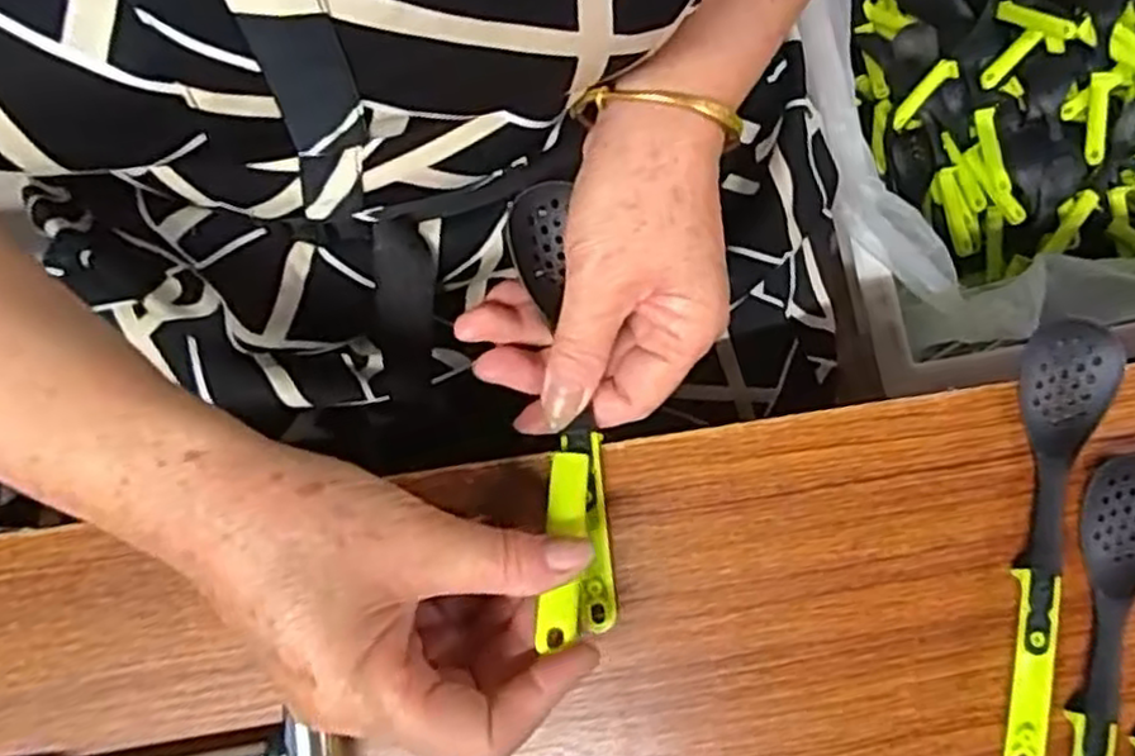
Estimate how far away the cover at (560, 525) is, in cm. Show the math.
Edges: (570, 451), (555, 652)
Physical size ~ 7.5 cm
Size in the image = sqrt((570 - 555)**2 + (652 - 451)**2) = 202 px
Focal length ~ 840 px
Distance from the camera = focal length * physical size / size in the image = 840 * 7.5 / 202 = 31.2 cm
